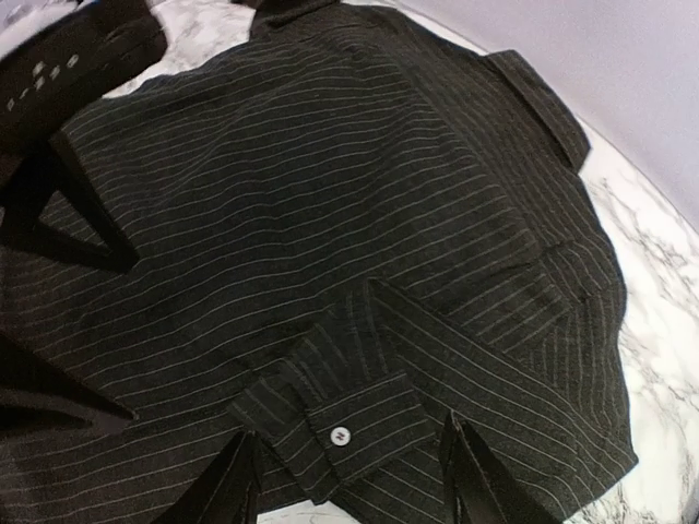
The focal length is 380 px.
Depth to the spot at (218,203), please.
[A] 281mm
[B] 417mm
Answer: [A] 281mm
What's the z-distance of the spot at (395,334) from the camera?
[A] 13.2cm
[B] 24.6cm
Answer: [B] 24.6cm
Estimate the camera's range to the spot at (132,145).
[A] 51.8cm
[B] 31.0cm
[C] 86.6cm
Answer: [B] 31.0cm
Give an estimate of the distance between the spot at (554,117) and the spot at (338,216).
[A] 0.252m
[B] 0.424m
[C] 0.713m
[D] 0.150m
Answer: [A] 0.252m
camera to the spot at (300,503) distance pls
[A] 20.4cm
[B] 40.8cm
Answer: [A] 20.4cm
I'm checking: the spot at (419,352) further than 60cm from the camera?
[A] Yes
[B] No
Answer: [B] No
